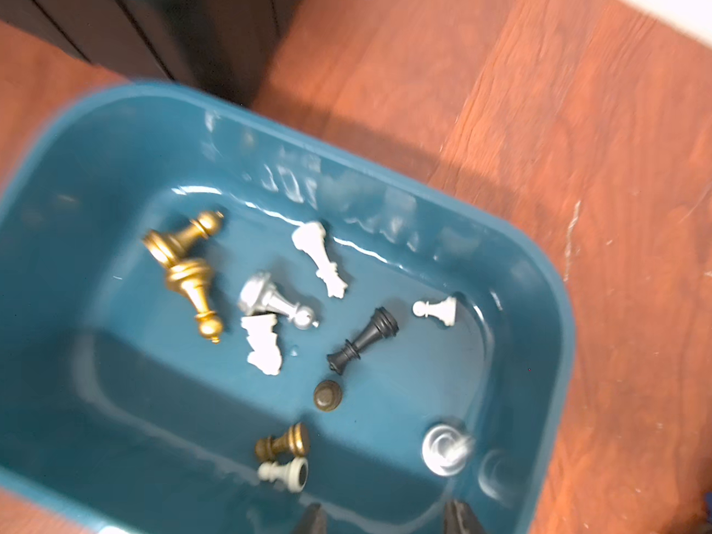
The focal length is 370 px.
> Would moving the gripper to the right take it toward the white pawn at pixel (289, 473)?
no
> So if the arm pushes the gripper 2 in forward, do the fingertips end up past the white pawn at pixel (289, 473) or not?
no
